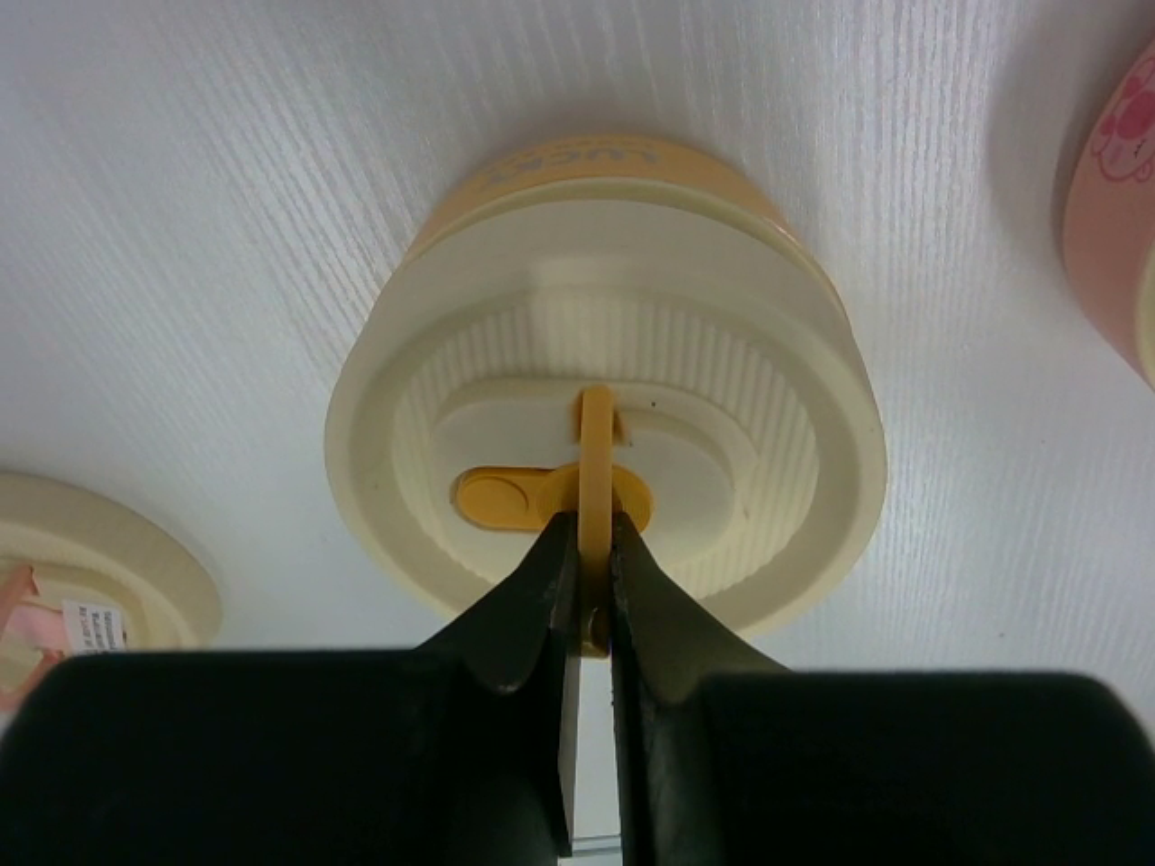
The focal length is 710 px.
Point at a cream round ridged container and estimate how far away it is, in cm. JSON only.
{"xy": [623, 262], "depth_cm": 11.6}
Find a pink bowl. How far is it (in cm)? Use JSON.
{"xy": [1108, 224], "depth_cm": 15.4}
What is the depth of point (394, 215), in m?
0.18
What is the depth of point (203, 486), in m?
0.24
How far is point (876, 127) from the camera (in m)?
0.16
